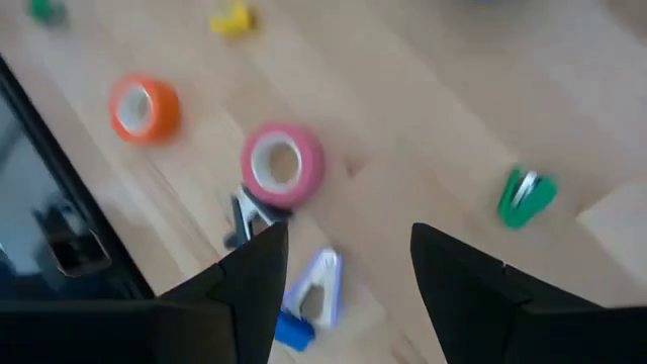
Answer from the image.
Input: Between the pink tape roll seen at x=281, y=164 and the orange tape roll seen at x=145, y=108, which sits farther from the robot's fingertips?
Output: The orange tape roll
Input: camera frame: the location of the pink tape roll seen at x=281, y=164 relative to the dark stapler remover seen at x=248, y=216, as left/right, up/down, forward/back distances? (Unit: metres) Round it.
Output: 0.03 m right / 0.04 m up / 0.01 m forward
